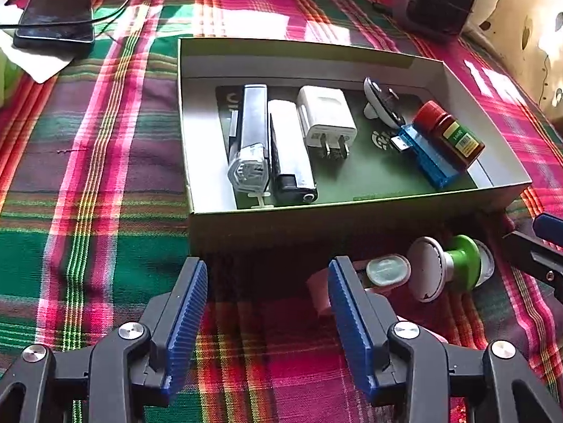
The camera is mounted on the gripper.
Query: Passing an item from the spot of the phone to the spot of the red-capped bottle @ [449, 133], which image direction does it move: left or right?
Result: right
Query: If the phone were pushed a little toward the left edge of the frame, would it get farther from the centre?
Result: yes
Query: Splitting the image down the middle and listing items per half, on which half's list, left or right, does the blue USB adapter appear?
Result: right
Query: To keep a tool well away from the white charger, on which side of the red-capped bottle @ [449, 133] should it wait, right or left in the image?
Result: right
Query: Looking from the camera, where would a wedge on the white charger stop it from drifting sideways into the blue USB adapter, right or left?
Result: right
